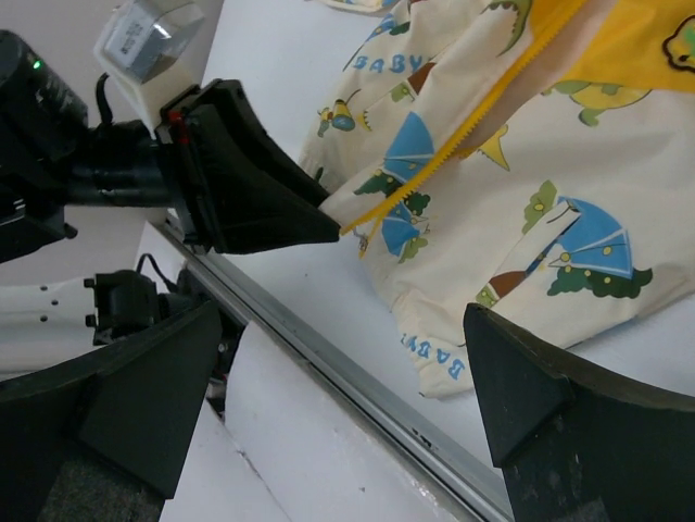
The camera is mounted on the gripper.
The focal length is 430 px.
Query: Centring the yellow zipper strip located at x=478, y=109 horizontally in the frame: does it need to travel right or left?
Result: left
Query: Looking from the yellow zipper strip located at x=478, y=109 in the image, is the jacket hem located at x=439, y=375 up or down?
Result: down
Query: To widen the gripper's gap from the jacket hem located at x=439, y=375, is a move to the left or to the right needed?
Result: left
